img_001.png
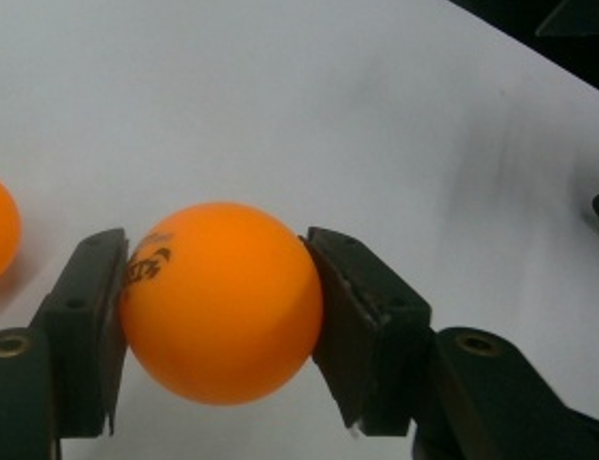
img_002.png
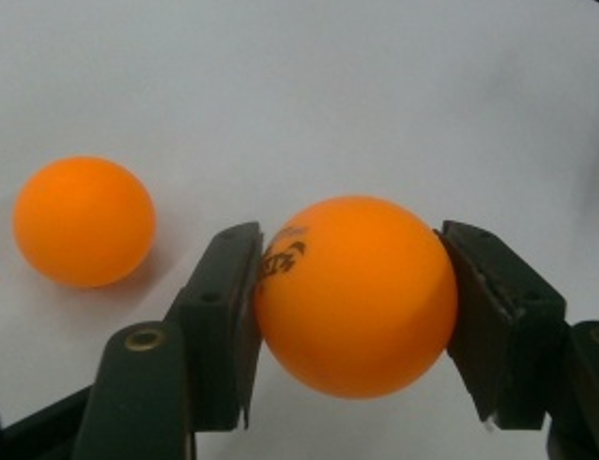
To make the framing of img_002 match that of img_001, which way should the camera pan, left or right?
Right

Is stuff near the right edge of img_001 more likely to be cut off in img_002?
Yes

